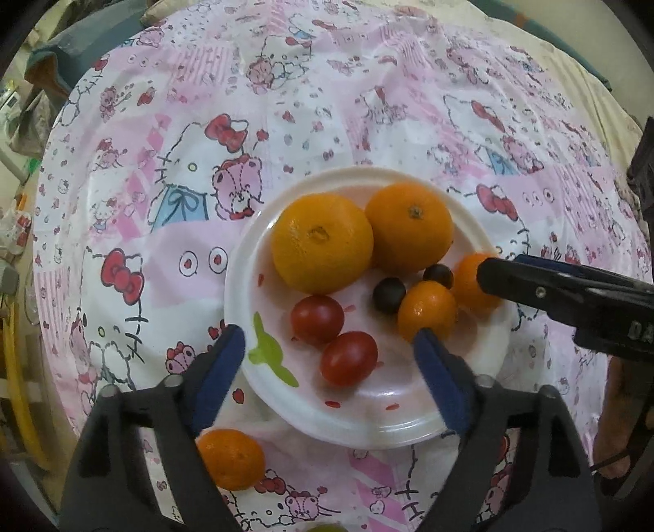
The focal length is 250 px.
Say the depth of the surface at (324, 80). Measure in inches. around 9.2 in
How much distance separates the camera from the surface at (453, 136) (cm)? around 22.8 cm
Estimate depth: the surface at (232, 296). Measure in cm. around 14.4 cm
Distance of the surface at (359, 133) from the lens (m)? around 0.209 m
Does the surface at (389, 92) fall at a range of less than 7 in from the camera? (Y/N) N
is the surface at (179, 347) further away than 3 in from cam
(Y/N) Y
